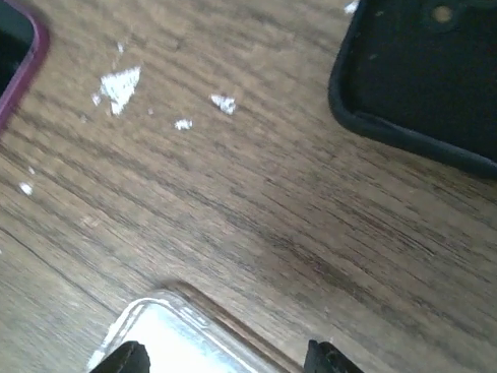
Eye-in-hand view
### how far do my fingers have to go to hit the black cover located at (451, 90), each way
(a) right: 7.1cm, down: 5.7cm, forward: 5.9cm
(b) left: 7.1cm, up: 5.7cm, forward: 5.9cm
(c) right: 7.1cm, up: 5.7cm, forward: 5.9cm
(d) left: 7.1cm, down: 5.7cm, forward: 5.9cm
(c) right: 7.1cm, up: 5.7cm, forward: 5.9cm

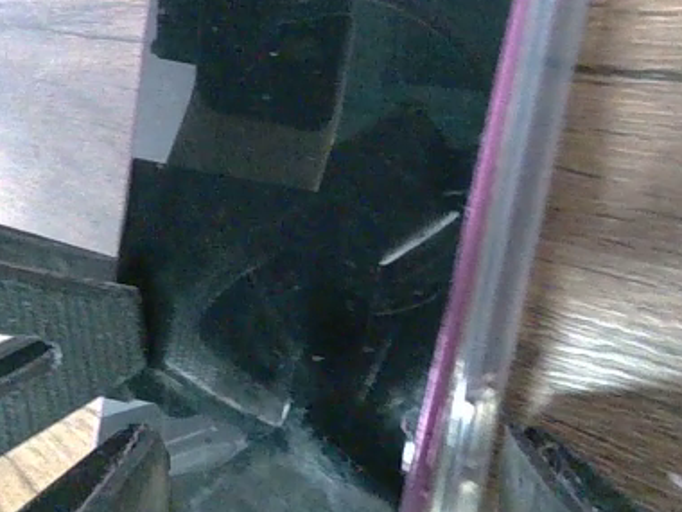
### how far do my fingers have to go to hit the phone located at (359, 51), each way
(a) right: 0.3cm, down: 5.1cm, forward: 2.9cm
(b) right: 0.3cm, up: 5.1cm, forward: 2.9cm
(b) right: 0.3cm, up: 5.1cm, forward: 2.9cm

